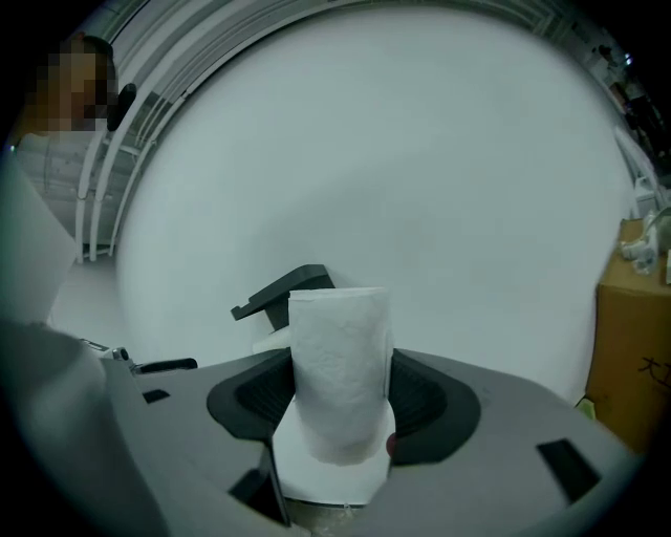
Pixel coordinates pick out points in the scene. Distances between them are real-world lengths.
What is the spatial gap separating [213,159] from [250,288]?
47.1 centimetres

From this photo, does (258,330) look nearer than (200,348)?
Yes

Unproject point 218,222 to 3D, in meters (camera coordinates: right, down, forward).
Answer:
(-0.335, -0.128, 0.376)

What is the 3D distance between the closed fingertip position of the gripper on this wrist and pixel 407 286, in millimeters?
220

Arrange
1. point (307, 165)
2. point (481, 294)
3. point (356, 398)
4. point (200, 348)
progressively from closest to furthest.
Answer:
point (356, 398) → point (481, 294) → point (307, 165) → point (200, 348)

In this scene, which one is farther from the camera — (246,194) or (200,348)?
(200,348)

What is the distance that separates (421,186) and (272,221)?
12.71 inches

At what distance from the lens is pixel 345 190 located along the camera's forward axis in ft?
0.972

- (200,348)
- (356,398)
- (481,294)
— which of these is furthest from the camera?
(200,348)

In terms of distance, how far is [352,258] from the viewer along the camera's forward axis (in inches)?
11.71

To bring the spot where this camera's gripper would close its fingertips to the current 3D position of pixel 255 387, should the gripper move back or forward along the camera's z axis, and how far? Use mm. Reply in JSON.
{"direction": "back", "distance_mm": 46}

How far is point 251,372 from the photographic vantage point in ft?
0.209

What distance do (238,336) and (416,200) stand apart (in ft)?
1.741

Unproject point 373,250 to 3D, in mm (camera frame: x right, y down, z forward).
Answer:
(68, -34, 289)

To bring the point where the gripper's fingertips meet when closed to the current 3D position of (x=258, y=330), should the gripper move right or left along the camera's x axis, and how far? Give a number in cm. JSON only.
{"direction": "left", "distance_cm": 18.7}

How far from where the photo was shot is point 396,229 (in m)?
0.278

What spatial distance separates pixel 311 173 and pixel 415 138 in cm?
23.9

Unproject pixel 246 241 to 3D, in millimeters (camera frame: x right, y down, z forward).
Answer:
(-219, -64, 351)

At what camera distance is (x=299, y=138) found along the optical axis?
31.7 centimetres

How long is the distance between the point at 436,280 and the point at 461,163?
256 mm

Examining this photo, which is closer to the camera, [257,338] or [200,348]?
[257,338]

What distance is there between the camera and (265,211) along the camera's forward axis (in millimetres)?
337

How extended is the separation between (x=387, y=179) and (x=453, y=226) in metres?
0.155

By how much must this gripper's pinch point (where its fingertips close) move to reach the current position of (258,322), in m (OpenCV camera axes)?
(-0.184, 0.079, 0.243)

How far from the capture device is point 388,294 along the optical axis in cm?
28.0

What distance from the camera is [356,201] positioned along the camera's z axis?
0.959ft

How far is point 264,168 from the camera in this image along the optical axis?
339 millimetres
